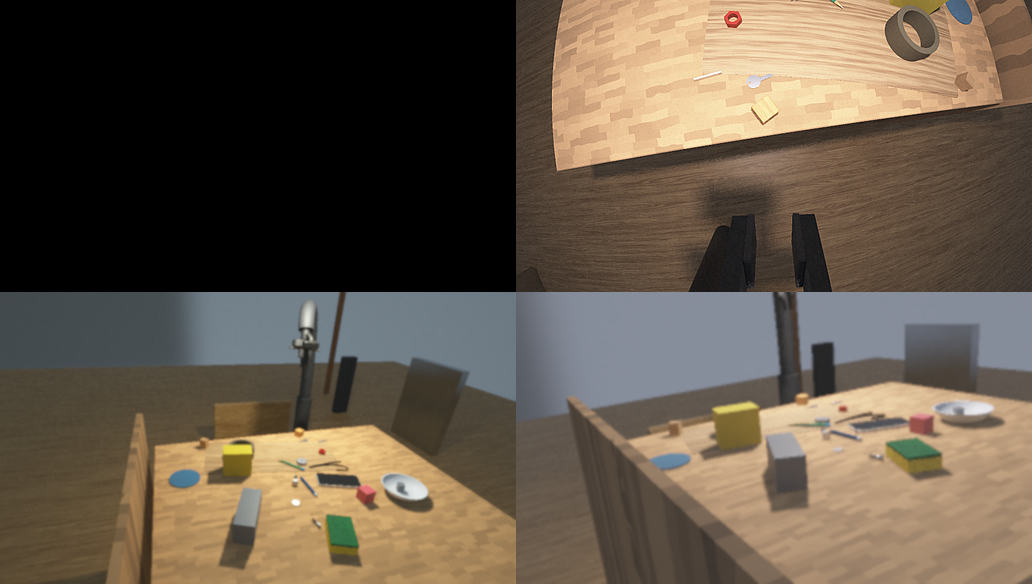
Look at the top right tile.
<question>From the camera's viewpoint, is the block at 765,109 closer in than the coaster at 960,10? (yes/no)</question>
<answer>Yes</answer>
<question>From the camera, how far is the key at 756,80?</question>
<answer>36.7 cm</answer>
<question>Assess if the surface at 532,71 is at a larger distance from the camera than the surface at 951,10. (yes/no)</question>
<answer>Yes</answer>
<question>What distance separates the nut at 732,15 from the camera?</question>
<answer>36.0 cm</answer>
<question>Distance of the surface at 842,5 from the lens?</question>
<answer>38.2 cm</answer>
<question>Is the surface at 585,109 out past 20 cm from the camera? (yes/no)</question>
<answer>Yes</answer>
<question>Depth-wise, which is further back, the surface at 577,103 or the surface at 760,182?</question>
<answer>The surface at 760,182</answer>
